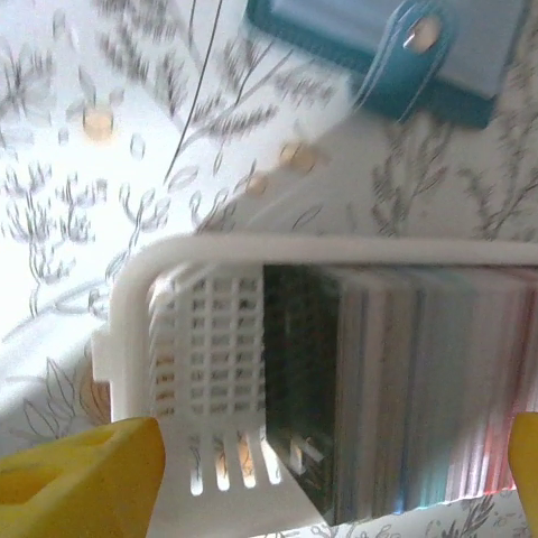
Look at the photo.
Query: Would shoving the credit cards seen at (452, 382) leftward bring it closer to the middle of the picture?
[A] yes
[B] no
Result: A
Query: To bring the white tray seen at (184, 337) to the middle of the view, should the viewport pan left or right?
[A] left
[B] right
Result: A
